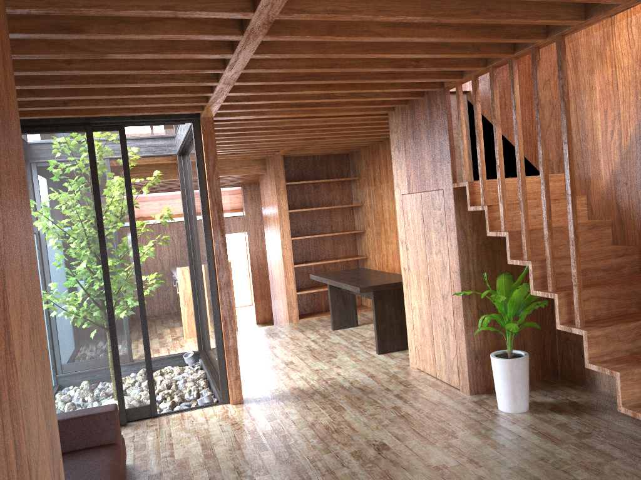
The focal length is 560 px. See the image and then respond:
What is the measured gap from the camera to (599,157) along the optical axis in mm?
3805

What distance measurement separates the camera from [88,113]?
3.84 metres

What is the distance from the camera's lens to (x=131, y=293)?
427 cm

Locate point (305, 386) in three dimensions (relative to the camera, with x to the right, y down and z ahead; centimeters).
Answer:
(-20, 123, 475)

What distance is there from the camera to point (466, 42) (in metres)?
3.18

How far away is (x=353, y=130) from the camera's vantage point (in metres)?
5.87

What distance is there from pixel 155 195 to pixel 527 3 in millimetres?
7864

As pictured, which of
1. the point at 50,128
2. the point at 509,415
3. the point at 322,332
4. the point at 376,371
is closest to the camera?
the point at 509,415

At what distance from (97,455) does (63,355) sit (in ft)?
4.64

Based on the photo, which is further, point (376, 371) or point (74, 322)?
point (376, 371)

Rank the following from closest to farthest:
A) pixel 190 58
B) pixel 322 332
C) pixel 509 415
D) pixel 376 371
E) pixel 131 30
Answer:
1. pixel 131 30
2. pixel 190 58
3. pixel 509 415
4. pixel 376 371
5. pixel 322 332

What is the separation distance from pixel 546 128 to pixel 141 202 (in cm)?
705

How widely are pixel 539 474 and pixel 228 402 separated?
98.2 inches

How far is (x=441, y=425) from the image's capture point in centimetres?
366

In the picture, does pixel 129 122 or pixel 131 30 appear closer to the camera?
pixel 131 30

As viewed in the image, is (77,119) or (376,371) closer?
(77,119)

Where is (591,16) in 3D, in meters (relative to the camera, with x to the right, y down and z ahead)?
(1.28, -1.11, 2.71)

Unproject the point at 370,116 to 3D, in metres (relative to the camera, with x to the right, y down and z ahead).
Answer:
(0.37, -1.15, 5.02)

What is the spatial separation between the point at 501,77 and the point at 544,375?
8.14ft

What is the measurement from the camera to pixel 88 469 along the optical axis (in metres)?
2.74

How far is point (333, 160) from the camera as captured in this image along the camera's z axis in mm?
8159

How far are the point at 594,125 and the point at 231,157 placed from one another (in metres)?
4.65

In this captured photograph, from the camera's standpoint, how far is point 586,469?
291cm
